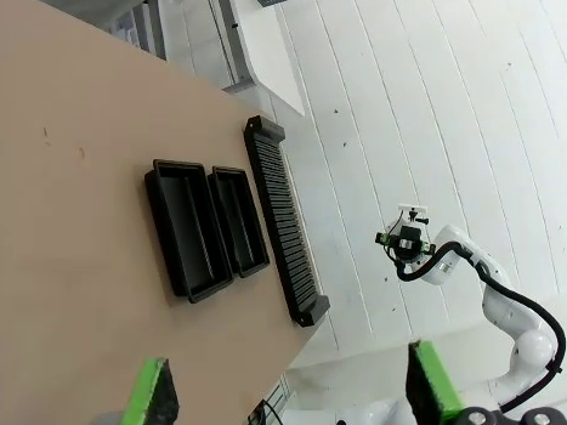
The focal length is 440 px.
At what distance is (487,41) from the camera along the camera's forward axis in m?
1.939

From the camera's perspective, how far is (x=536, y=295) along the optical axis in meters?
1.828

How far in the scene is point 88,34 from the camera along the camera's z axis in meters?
0.503

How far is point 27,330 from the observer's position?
321 millimetres

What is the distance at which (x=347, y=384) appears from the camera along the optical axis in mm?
2088

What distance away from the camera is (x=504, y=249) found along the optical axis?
1892mm

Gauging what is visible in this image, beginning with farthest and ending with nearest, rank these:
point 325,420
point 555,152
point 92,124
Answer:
point 555,152 → point 325,420 → point 92,124

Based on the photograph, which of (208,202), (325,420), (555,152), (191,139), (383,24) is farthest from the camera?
(383,24)

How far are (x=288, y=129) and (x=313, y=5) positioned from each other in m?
0.715

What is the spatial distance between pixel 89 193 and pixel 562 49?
7.438ft

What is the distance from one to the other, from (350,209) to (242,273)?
4.861 feet

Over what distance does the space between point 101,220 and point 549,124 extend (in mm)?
2072

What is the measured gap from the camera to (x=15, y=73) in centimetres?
37.1

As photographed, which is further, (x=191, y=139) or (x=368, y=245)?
(x=368, y=245)

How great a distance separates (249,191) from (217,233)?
0.186 m

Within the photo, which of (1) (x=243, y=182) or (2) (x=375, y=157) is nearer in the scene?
(1) (x=243, y=182)

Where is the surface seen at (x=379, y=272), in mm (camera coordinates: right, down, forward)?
(464, 291, 2077)

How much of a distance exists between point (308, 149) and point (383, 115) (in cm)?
41.1

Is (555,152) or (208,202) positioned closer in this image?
(208,202)

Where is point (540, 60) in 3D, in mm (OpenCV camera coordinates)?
(1282, -775, 1846)

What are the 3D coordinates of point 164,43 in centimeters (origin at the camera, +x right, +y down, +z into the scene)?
(-70.2, -99.0, 237.9)

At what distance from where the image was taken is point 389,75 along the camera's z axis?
6.867 feet

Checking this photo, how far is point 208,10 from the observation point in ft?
7.746
